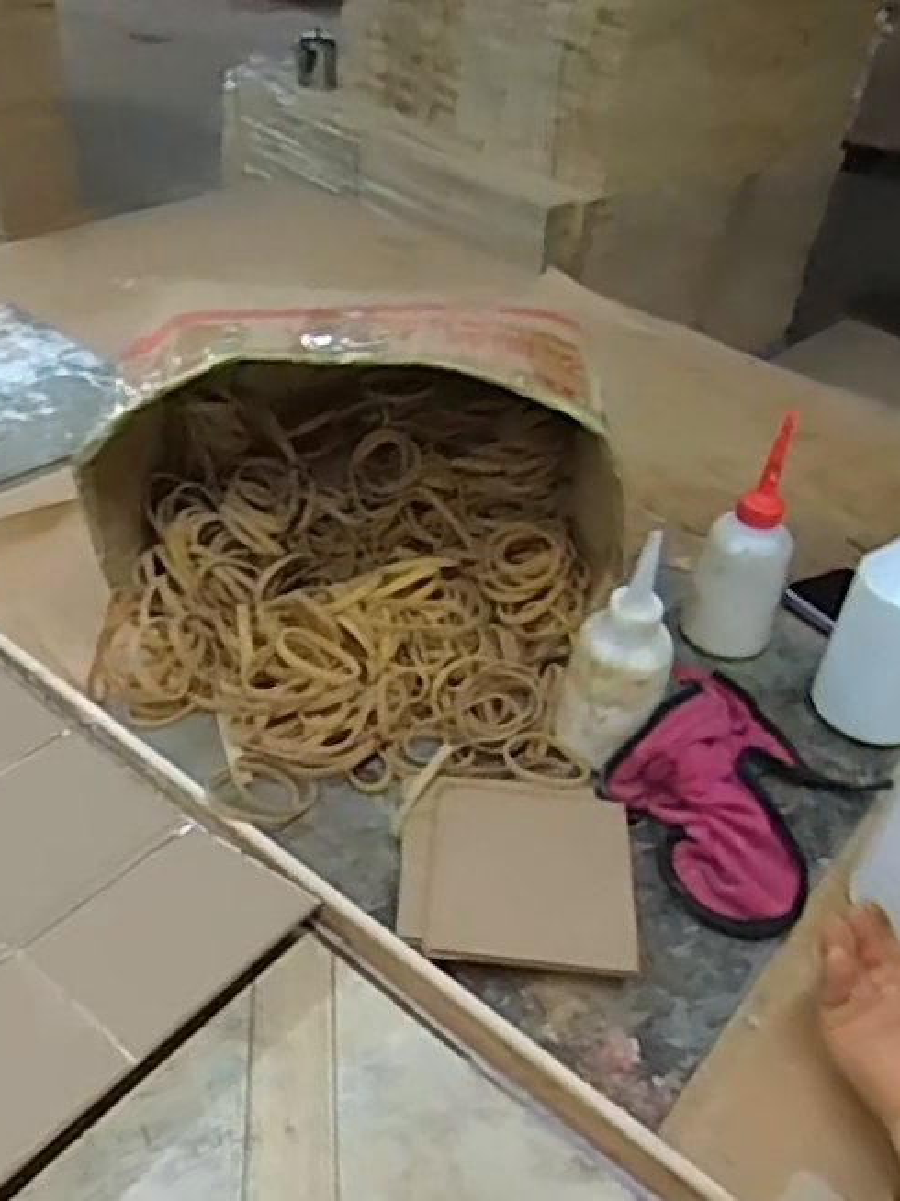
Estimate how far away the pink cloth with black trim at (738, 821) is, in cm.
58.8
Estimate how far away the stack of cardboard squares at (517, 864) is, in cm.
54.4
